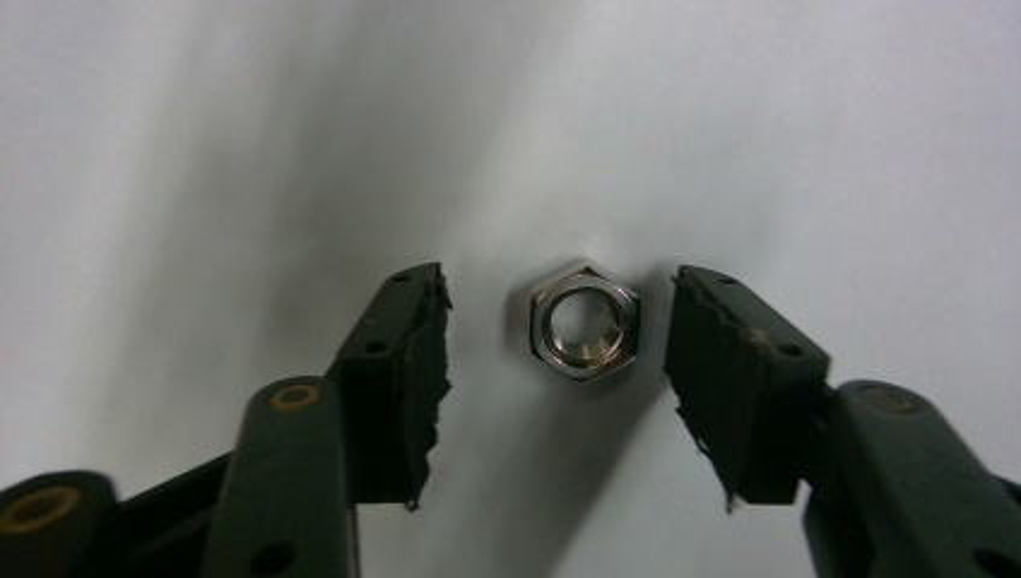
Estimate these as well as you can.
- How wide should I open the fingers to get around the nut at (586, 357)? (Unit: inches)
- About 0.8in.
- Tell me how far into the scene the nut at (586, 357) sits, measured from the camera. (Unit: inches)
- About 4.2in.
